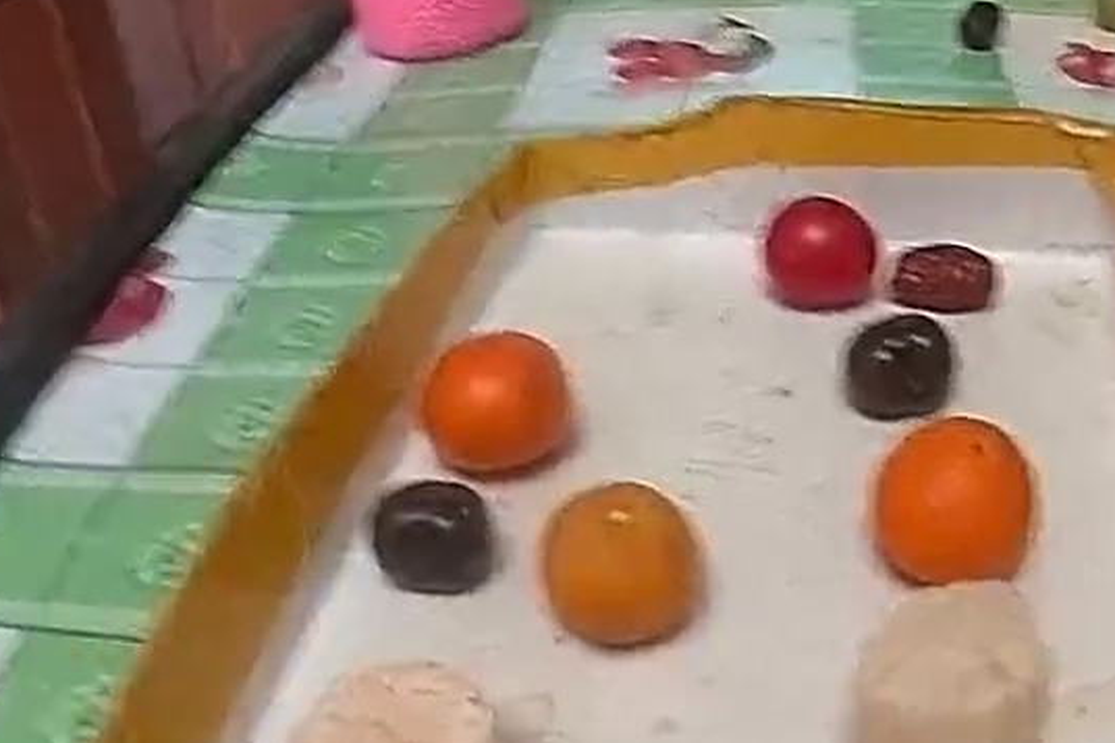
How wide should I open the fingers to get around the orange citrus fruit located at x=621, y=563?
approximately 31 millimeters

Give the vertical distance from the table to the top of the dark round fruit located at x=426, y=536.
approximately 19 millimeters

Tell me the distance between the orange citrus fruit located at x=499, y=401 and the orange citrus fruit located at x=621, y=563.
approximately 58 millimeters

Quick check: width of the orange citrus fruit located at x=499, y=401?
approximately 34 millimeters

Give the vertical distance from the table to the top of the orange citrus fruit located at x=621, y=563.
approximately 26 millimeters

